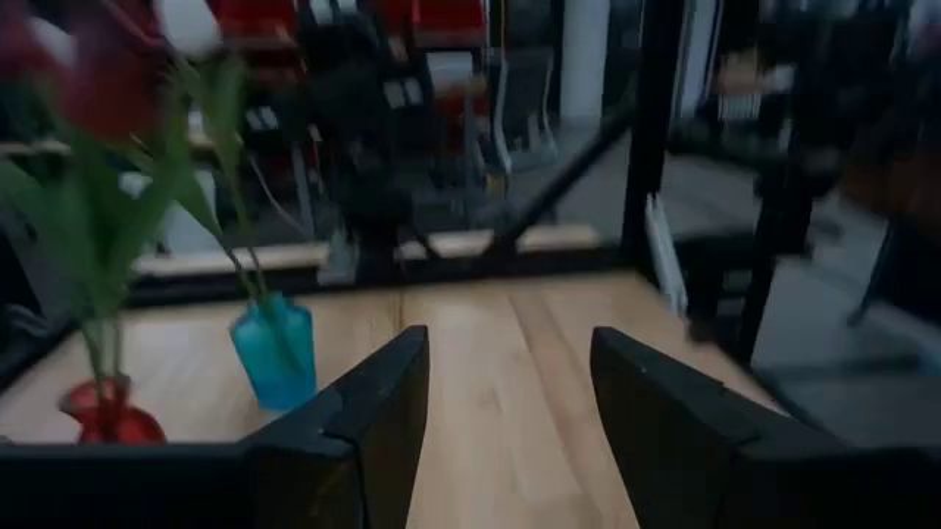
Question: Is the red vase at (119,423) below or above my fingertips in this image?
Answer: below

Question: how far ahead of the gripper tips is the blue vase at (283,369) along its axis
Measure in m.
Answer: 0.244

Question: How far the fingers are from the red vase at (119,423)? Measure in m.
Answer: 0.305

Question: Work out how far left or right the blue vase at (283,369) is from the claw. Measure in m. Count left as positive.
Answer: 0.169

